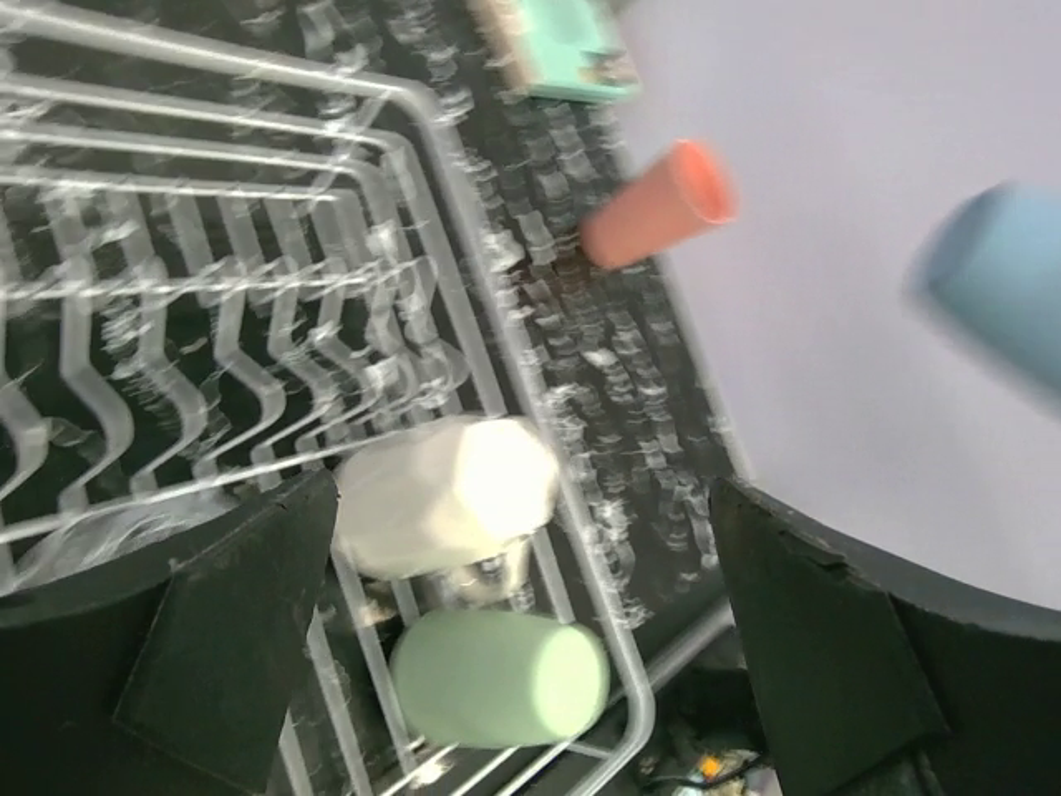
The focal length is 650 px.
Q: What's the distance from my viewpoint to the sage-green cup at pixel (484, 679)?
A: 32.1 centimeters
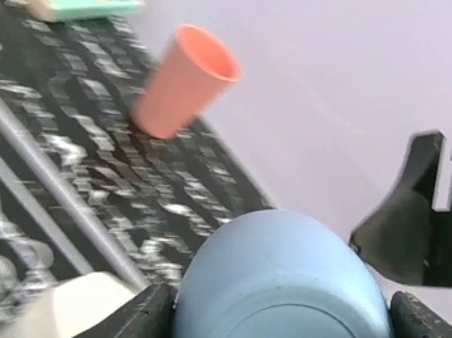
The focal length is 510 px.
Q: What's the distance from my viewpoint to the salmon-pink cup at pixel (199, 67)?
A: 58.3 centimeters
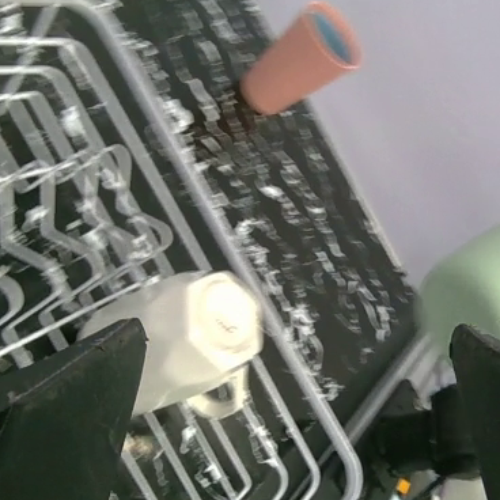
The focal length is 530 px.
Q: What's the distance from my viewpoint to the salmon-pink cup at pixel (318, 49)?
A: 57.5 centimeters
